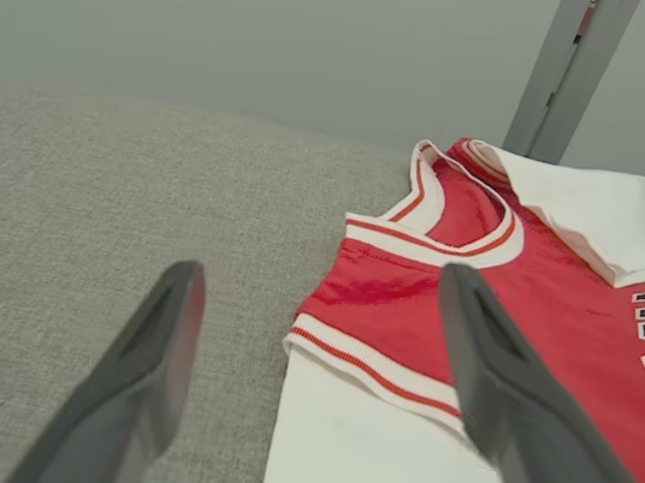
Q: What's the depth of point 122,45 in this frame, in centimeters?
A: ~67 centimeters
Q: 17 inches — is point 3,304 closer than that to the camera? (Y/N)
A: Y
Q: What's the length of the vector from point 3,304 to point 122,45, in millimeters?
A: ~521 millimeters
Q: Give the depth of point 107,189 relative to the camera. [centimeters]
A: ~30 centimeters
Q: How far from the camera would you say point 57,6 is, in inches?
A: ~25 inches
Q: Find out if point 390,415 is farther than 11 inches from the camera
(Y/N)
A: N
